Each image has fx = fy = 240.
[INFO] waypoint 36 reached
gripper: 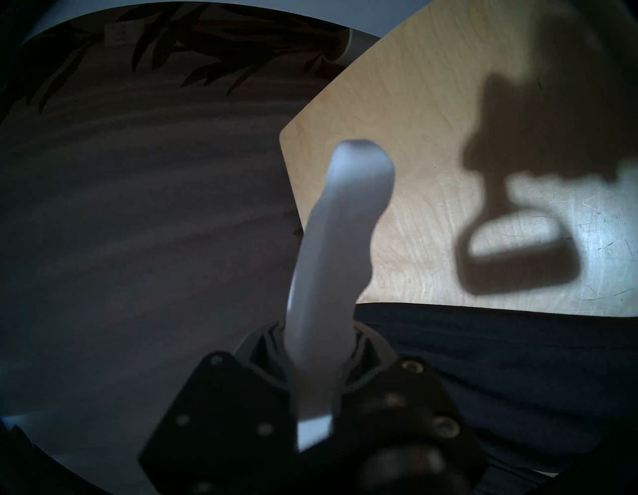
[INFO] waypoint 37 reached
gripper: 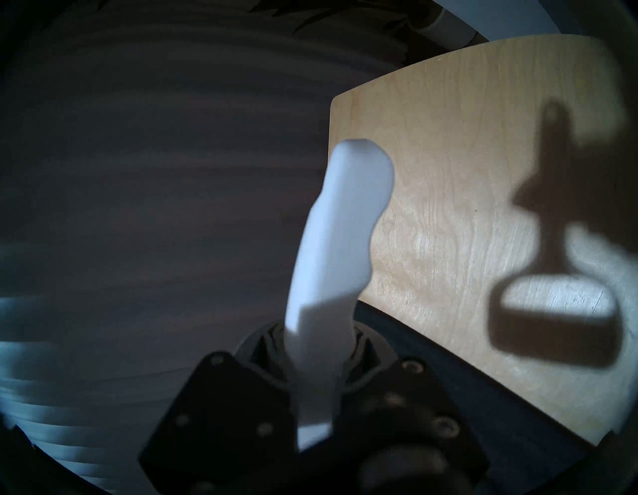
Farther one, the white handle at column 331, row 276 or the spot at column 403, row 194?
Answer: The spot at column 403, row 194 is more distant.
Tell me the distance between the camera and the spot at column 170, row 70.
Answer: About 71.5 cm from the camera.
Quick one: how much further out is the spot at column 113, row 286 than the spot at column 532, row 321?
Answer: The spot at column 113, row 286 sits 71.5 cm further back.
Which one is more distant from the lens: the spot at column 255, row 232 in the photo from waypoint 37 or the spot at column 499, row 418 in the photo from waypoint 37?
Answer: It would be the spot at column 255, row 232 in the photo from waypoint 37.
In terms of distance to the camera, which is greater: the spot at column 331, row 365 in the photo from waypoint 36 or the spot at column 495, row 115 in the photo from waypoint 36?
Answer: The more distant is the spot at column 495, row 115 in the photo from waypoint 36.
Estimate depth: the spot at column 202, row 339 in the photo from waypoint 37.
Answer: 111.6 cm, roughly.
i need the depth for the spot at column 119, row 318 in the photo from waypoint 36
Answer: About 78.8 cm from the camera.
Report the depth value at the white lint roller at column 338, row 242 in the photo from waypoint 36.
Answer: It's about 8.3 cm away.
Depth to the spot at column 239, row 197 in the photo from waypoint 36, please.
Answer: It's about 102.0 cm away.
